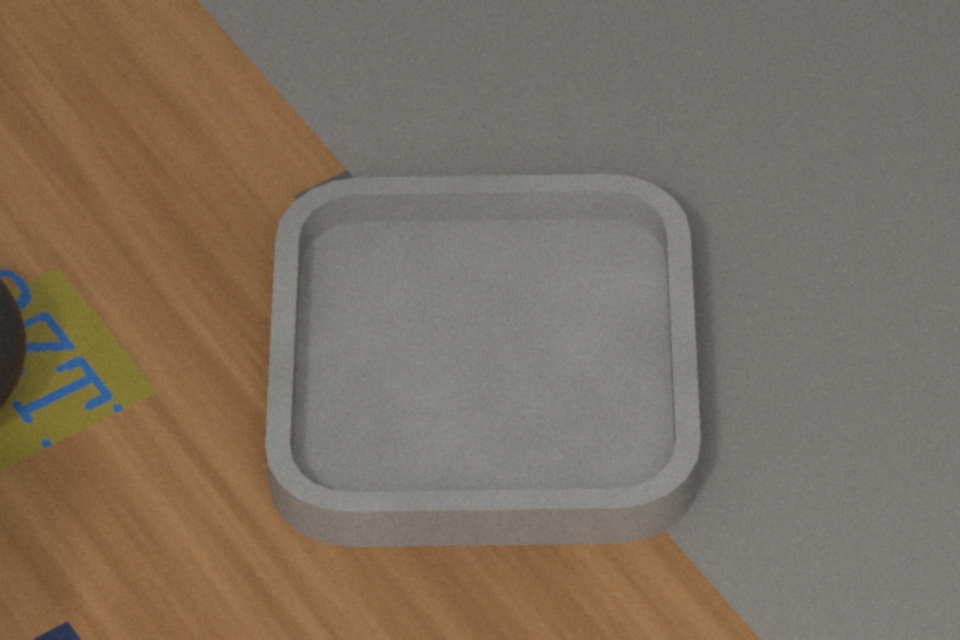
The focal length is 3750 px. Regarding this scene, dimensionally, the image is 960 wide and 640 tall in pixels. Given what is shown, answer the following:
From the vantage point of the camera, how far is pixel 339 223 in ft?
2.925

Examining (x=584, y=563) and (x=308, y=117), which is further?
(x=308, y=117)

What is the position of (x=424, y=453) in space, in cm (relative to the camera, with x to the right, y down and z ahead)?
(-1.3, 3.0, 84.5)

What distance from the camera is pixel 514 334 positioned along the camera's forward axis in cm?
86.8

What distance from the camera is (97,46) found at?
0.938 m

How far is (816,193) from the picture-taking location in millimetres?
900

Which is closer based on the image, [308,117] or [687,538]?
[687,538]

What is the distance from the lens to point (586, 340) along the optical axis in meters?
0.867

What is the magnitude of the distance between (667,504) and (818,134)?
129 millimetres

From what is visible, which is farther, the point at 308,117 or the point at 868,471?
the point at 308,117

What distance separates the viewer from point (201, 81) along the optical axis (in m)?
0.929

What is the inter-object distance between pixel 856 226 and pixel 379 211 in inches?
4.48

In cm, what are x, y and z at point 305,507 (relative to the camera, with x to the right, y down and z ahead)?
(-3.8, 4.1, 82.6)

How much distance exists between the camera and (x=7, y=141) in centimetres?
91.7

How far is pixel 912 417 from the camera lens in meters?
0.854

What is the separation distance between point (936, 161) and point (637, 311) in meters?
0.089

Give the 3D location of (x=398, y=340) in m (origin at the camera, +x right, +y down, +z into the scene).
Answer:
(-0.019, 0.005, 0.868)

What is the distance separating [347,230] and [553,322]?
0.057 m

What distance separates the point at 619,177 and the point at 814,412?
7.7 cm

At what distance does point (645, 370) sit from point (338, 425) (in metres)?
0.072

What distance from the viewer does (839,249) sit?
888 mm
